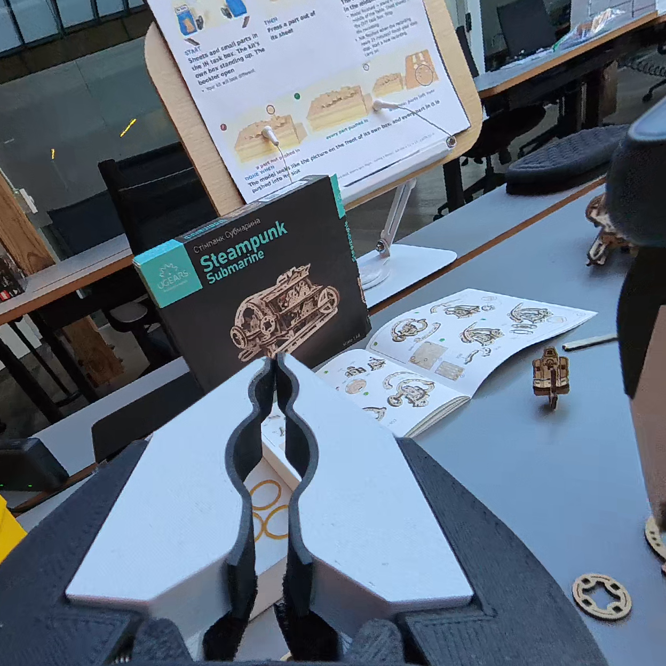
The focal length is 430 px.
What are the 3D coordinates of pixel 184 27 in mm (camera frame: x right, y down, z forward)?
(-146, -284, 445)

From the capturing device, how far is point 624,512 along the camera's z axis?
0.24m

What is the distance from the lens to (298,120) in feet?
1.59

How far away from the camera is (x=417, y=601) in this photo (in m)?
0.06

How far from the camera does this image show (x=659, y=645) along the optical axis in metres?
0.18

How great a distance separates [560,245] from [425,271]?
14.9cm

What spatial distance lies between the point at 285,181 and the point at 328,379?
8.32 inches

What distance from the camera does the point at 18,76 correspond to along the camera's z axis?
336.7 cm

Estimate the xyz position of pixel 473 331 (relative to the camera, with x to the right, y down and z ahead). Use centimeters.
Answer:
(12.3, 0.4, 41.3)

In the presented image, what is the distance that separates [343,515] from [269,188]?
0.43 m

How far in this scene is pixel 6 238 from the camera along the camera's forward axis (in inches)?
85.17

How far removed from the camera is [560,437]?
29.5 centimetres

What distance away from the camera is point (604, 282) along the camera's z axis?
1.494 feet
